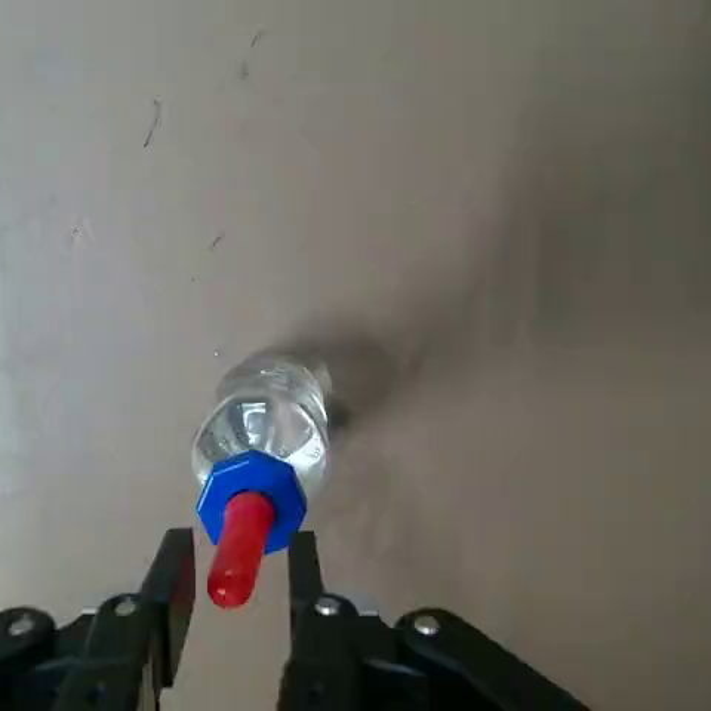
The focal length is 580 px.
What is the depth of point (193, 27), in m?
0.248
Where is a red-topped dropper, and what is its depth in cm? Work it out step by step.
Location: (251, 511)
Opposite edges: (218, 543), (262, 557)
Size in pixels = √((262 − 218)² + (557 − 543)²) = 46 px
Real size ≈ 1.3 cm
Depth = focal length × real size / size in pixels = 580 × 1.3 / 46 = 16.4 cm
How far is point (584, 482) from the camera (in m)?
0.296
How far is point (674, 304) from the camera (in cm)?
27.1
